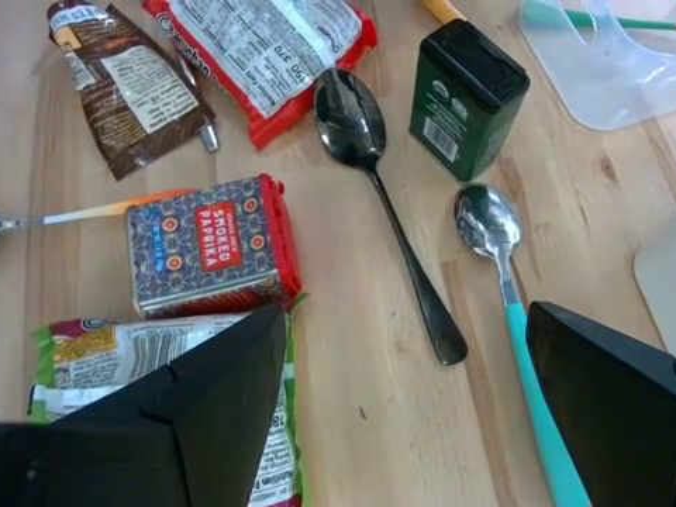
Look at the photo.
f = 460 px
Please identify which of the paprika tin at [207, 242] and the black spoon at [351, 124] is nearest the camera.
It's the paprika tin.
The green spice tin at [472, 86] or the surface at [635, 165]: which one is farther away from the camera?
the surface at [635, 165]
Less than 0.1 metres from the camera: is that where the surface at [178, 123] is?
no
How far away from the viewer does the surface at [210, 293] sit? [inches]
Maybe 9.4 inches.
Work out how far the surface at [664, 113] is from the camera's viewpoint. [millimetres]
The depth is 305 millimetres.
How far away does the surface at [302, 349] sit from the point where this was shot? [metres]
It's 0.271 metres away.
